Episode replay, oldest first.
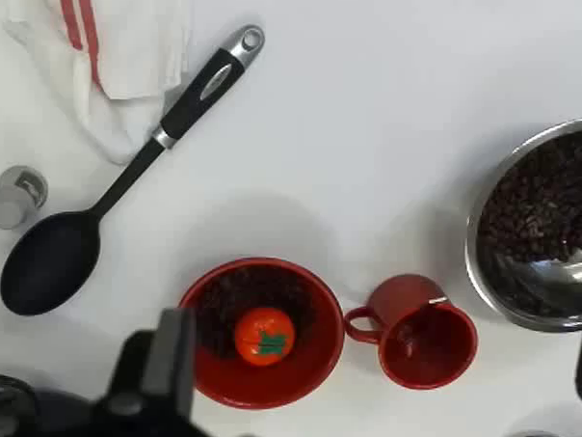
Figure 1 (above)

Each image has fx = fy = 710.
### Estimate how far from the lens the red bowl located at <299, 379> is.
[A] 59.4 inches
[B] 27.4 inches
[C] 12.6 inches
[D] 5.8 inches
B

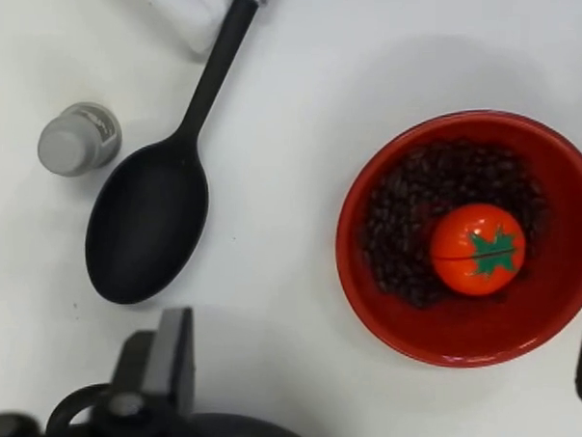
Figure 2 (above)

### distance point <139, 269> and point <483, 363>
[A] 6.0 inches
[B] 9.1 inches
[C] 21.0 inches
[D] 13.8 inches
B

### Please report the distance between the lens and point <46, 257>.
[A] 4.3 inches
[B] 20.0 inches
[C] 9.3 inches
B

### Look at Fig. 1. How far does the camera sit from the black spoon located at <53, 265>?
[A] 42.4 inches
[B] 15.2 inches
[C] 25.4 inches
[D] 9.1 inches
C

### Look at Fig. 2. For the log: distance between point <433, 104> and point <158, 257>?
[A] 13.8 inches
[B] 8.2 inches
B

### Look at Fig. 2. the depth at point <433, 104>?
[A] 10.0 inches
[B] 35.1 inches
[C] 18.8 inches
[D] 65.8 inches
C

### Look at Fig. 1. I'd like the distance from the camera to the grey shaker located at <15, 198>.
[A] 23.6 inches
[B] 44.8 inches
A

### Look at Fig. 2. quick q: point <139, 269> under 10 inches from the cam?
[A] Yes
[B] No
B

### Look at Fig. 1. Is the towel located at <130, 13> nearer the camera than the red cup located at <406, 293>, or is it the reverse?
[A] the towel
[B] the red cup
A

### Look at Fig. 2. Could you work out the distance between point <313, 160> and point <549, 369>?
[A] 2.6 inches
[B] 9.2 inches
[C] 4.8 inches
B

